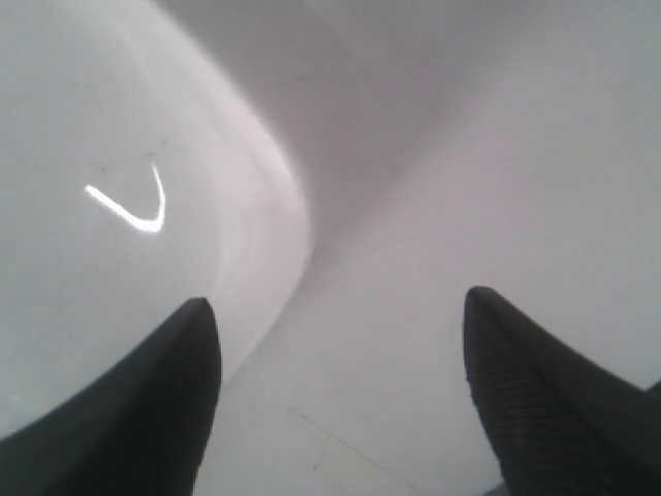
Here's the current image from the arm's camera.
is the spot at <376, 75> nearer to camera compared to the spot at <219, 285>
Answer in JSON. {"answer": true}
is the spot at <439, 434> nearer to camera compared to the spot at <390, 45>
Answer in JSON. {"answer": false}
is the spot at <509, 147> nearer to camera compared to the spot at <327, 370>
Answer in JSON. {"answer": true}
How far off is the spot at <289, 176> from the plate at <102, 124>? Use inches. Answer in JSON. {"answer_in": 2.5}
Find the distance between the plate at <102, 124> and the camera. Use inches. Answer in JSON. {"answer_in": 6.6}
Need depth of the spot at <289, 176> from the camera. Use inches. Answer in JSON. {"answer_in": 6.6}
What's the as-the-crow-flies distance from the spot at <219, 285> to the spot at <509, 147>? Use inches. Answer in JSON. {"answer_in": 4.3}
